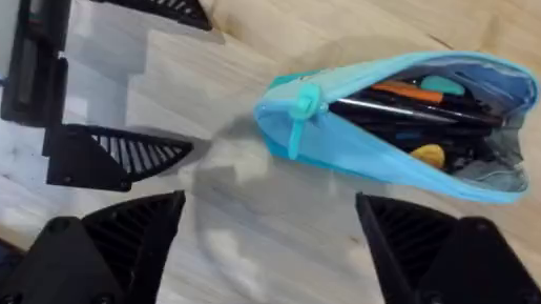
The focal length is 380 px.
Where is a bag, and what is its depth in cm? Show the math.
Pixel: (311, 136)
Endpoints: (272, 82), (517, 135)
Size in the image = √((517 - 272)² + (135 - 82)²) = 251 px
Actual size ≈ 22.0 cm
Depth = focal length · actual size / size in the image = 380 · 22.0 / 251 = 33.3 cm
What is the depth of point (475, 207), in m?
0.39
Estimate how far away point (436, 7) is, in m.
0.37
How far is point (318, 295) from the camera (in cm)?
39.5
